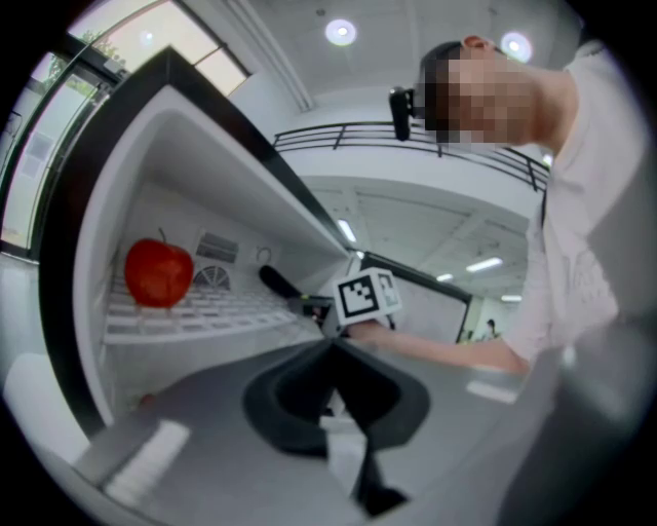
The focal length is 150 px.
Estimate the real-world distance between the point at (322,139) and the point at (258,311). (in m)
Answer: 2.95
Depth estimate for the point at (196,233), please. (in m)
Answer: 0.23
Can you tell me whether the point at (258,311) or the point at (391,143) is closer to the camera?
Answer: point at (258,311)
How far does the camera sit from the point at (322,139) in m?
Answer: 2.23
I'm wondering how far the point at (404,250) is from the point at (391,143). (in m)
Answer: 2.90
